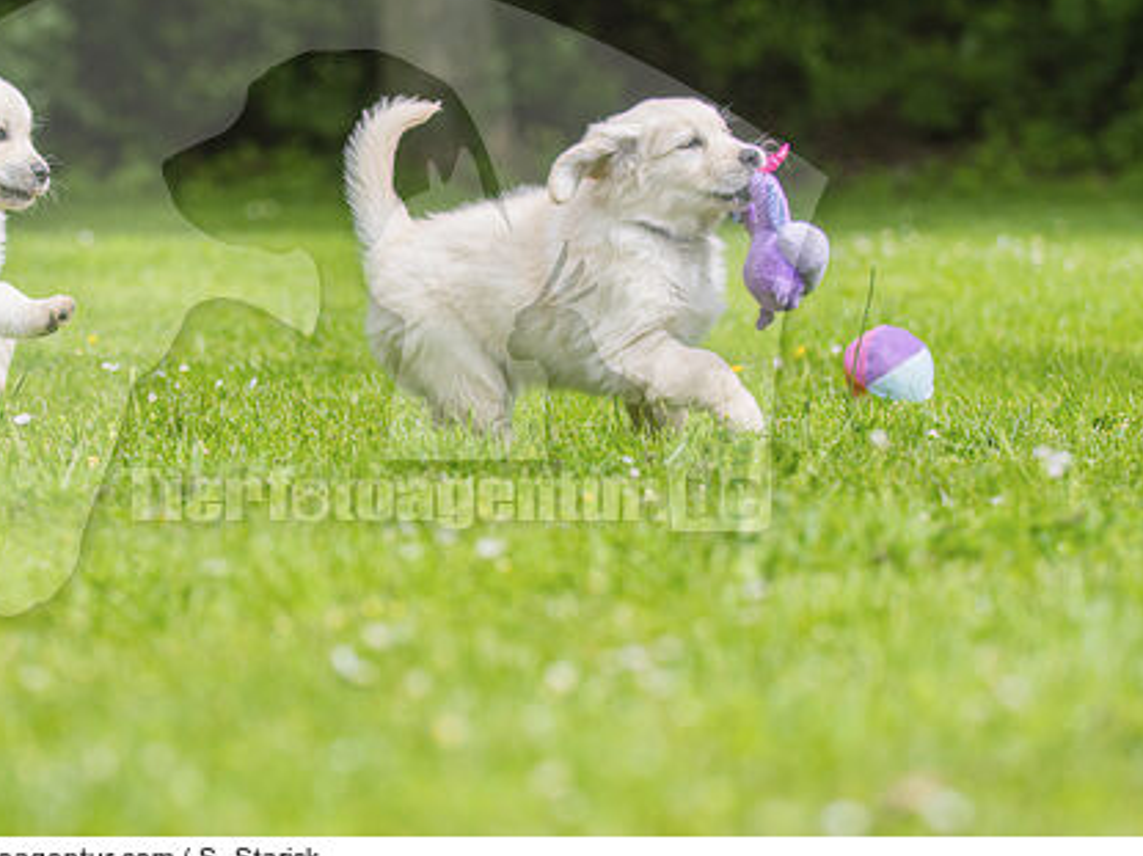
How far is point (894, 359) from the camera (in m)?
5.059
